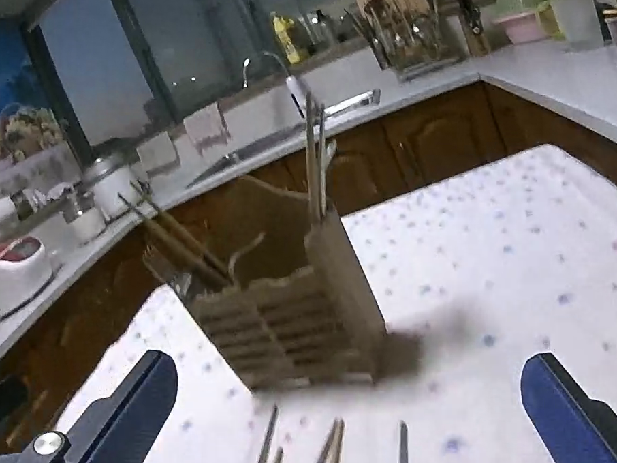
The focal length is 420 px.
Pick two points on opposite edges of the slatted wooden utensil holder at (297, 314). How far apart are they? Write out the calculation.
True span: about 19.5 cm
Edge pixels: (240, 178), (308, 383)
Apparent span = sqrt((308 - 240)^2 + (383 - 178)^2) = 216 px
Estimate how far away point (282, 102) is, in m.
1.86
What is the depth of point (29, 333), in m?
0.96
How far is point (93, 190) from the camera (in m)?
1.70
